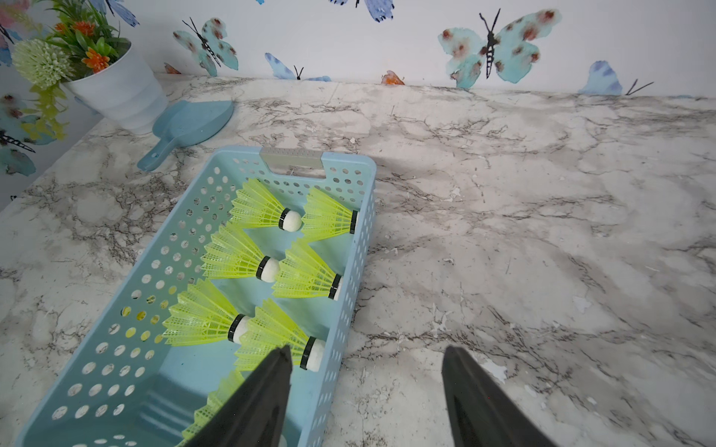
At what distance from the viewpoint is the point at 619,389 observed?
207 millimetres

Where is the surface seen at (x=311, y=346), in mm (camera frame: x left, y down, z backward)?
(44, 107, -231)

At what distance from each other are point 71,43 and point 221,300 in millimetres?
471

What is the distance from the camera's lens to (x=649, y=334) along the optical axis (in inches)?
8.78

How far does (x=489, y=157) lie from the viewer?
0.348 meters

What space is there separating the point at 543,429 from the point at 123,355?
1.206ft

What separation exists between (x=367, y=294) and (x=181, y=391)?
20.8cm

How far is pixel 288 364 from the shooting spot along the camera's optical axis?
0.089m

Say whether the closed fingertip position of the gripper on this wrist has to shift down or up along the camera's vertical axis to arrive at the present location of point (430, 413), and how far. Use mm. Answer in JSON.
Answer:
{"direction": "down", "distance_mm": 105}

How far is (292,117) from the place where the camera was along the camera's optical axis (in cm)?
45.9

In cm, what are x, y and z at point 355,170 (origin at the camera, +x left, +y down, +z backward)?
(0.4, -5.2, -27.1)

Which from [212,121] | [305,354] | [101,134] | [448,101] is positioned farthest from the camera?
[101,134]

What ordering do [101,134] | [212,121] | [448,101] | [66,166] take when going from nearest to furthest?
[448,101]
[212,121]
[66,166]
[101,134]

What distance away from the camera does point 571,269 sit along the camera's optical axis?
0.260 m

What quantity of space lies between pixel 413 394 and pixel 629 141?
0.402m

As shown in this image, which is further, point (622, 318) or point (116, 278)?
point (116, 278)

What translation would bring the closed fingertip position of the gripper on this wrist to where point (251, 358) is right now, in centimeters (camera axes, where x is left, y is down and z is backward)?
(9.4, 5.9, -12.0)

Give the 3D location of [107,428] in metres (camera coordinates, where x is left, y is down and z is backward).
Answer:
(0.223, 0.170, -0.221)

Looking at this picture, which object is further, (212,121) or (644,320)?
(212,121)

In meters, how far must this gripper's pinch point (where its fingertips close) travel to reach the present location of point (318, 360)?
0.151

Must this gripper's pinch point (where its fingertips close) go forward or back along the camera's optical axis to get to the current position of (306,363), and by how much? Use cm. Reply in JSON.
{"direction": "forward", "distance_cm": 13.1}

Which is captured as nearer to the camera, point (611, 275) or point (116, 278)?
point (611, 275)

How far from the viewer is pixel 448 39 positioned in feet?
1.264

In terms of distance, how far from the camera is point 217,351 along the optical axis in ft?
0.876

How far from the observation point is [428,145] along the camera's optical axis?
0.374m

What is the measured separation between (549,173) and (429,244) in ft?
0.601

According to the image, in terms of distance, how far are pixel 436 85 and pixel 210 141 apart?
419 mm
